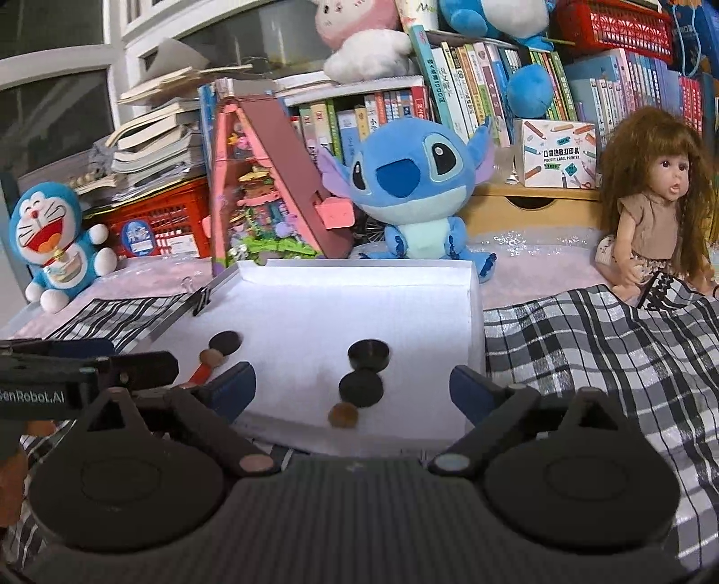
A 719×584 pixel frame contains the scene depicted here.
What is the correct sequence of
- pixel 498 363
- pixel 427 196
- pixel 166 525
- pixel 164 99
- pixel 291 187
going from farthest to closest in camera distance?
pixel 164 99 > pixel 291 187 > pixel 427 196 > pixel 498 363 > pixel 166 525

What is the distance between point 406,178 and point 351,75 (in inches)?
9.27

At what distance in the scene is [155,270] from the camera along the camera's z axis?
51.4cm

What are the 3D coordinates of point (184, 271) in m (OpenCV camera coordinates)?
(-0.277, -0.024, 0.494)

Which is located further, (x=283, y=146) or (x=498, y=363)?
(x=283, y=146)

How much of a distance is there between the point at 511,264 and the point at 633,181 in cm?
20.0

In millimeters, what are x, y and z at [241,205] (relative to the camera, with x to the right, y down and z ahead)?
(-150, -106, 417)

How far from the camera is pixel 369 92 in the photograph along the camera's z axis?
41.5 centimetres

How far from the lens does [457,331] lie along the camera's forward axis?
29.2 cm

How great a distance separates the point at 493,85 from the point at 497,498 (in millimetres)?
522

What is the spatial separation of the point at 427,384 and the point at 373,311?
0.363 ft

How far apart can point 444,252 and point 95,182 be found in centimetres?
61.2

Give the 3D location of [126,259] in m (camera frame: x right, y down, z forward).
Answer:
(-0.472, -0.056, 0.571)

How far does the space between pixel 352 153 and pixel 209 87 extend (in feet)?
0.830

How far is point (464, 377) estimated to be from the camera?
0.114m

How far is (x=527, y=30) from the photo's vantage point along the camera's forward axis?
13.96 inches

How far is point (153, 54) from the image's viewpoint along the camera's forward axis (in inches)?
23.74

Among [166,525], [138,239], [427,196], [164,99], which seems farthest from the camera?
[138,239]

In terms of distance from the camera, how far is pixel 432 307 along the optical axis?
1.077ft

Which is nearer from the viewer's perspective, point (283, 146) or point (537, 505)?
point (537, 505)

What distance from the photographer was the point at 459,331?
0.291 metres

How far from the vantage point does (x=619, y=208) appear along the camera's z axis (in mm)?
325
